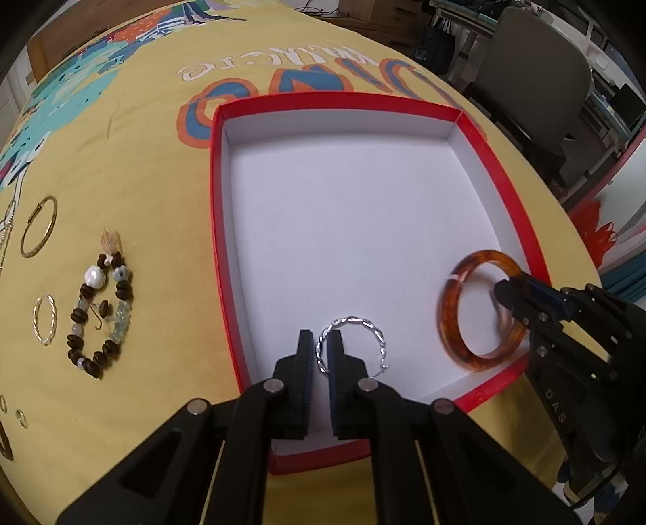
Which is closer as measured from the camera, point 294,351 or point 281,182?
point 294,351

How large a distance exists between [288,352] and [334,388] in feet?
0.149

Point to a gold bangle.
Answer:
(39, 226)

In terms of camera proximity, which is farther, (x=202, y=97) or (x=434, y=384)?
(x=202, y=97)

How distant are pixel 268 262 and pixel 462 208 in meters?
0.152

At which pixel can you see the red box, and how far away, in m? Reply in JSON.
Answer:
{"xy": [501, 202], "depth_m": 0.153}

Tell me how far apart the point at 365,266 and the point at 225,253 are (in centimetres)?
7.7

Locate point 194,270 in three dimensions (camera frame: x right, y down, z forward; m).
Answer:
(-0.070, -0.001, 0.126)

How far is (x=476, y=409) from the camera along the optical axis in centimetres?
11.5

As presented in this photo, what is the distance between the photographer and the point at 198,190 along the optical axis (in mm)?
145

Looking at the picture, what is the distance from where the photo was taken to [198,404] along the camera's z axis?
0.062 meters

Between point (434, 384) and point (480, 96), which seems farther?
point (480, 96)

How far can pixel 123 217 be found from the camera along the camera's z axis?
131 millimetres

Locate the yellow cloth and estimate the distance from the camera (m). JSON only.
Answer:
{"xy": [154, 170], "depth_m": 0.148}

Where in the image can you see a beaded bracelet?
(101, 315)

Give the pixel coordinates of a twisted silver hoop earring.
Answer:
[352,343]

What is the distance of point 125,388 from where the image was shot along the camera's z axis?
9.5 centimetres

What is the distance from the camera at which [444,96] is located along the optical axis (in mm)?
256

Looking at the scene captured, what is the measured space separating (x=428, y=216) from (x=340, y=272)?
3.15 inches

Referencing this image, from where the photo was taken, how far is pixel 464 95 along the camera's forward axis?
0.678m

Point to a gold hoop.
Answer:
[45, 319]

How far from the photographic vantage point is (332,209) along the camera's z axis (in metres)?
0.151

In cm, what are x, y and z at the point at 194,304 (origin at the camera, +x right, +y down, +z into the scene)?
(-6.6, 1.7, 11.9)
